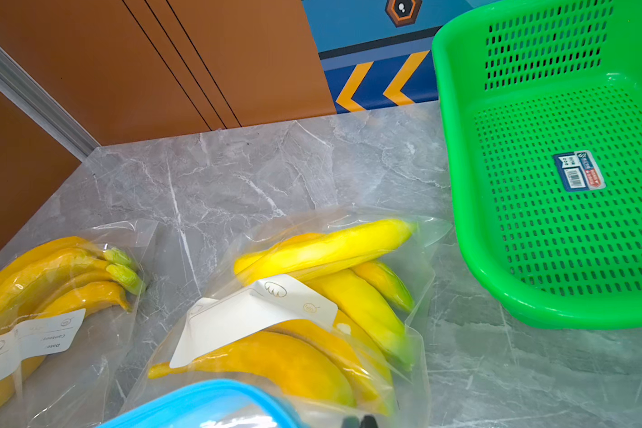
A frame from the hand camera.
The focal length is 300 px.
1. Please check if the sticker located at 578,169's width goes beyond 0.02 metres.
Yes
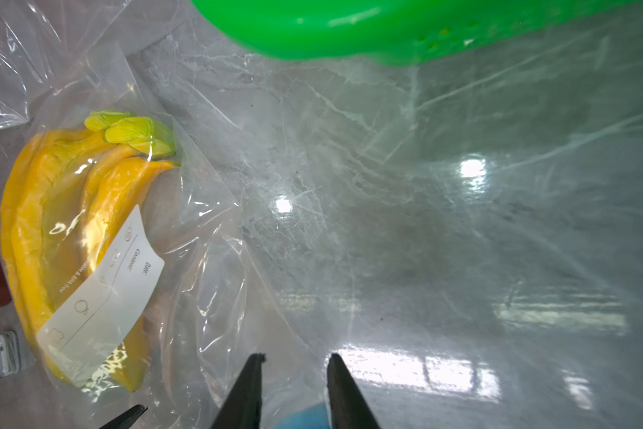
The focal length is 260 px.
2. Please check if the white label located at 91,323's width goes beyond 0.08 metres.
No
